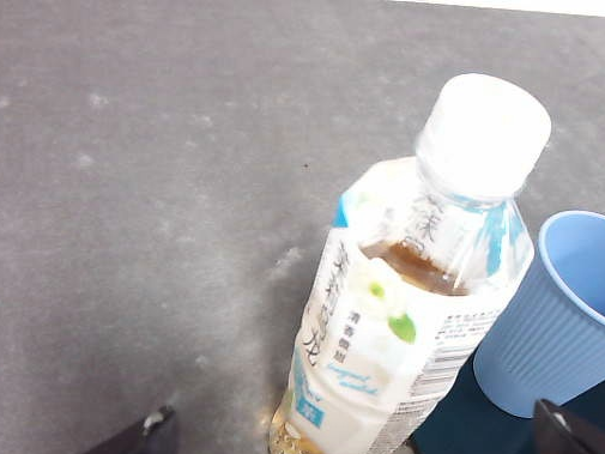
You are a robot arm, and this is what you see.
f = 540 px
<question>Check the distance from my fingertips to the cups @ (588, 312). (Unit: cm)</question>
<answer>roughly 16.2 centimetres</answer>
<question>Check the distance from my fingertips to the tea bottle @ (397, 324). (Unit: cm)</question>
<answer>roughly 4.4 centimetres</answer>
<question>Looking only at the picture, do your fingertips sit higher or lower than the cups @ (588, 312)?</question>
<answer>lower</answer>
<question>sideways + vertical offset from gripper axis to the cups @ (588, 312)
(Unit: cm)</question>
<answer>right by 10.3 centimetres / down by 2.5 centimetres</answer>
